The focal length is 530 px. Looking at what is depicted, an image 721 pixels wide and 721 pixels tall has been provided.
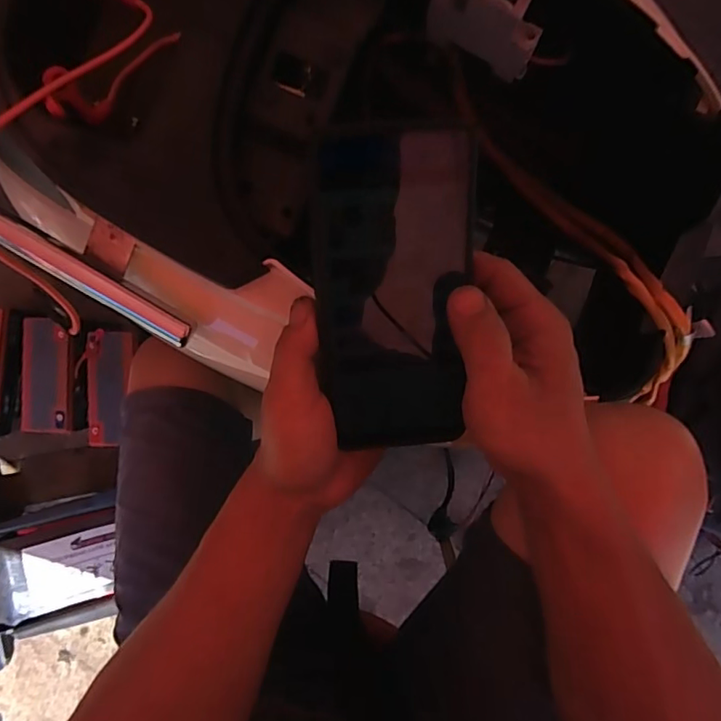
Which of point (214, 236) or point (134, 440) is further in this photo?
point (134, 440)

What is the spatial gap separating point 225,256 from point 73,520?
0.789 metres

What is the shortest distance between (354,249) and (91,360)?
2.244ft

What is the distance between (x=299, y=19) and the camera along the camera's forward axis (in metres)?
0.325

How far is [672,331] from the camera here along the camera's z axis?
1.330 ft

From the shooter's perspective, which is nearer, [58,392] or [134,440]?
[134,440]

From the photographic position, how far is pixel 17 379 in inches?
33.09

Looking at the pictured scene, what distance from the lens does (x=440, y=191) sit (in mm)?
245

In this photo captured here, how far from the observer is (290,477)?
27.0 cm

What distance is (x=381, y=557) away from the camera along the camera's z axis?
3.164 feet

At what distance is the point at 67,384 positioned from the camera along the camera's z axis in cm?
80.6

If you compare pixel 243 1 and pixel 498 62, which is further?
pixel 498 62

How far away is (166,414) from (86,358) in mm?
389

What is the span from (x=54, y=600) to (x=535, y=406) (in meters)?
0.939

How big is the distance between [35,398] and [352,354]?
0.729 metres

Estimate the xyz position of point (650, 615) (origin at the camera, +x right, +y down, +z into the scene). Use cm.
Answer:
(14.1, 12.4, 25.8)

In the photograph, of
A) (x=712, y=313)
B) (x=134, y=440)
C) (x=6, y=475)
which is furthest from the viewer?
(x=6, y=475)

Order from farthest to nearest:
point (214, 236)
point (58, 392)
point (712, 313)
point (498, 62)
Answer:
point (58, 392)
point (712, 313)
point (498, 62)
point (214, 236)

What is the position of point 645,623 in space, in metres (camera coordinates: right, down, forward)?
(0.138, 0.128, 0.258)

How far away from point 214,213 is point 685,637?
0.328 metres

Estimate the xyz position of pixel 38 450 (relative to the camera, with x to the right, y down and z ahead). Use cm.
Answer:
(-59.4, 16.7, 97.8)

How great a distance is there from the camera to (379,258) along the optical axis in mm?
255

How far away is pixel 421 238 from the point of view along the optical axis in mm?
252
